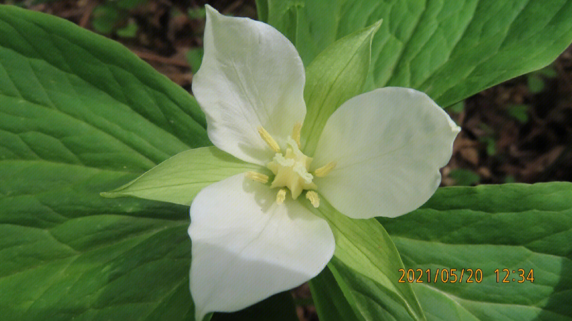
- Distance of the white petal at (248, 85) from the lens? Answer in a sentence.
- From where the picture was taken, the white petal at (248, 85) is about 190 mm away.
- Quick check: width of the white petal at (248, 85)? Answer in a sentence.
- A gripper closing on the white petal at (248, 85) needs an opening of about 32 mm.
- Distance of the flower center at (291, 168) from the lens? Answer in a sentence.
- Seen from the camera, the flower center at (291, 168) lies at a depth of 195 mm.
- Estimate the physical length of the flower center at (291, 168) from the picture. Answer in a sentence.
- The length of the flower center at (291, 168) is about 29 mm.
